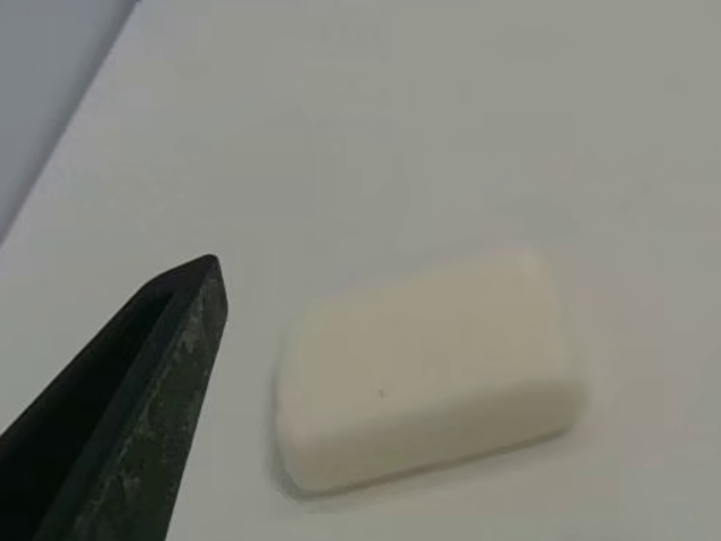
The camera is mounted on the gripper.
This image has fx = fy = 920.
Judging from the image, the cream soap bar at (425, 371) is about 8.5 cm long.
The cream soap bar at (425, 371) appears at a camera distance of 24.8 cm.
